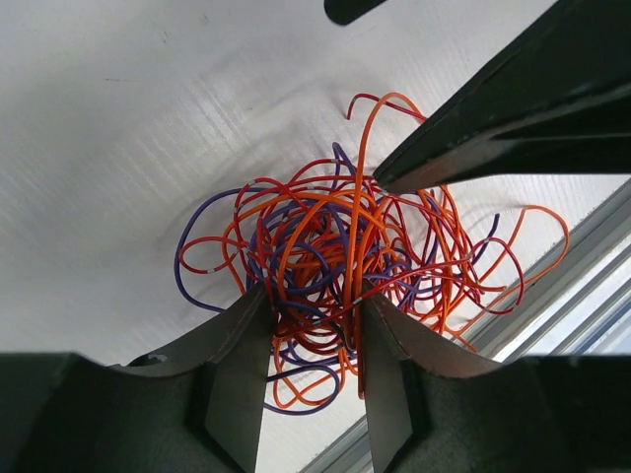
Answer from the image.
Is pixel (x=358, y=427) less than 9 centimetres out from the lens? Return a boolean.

false

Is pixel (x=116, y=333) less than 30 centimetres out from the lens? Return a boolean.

true

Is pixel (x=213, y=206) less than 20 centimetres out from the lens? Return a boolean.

true

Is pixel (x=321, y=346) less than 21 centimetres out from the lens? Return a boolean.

true

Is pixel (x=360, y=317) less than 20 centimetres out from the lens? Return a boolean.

true

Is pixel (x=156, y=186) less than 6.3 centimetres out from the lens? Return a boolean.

false

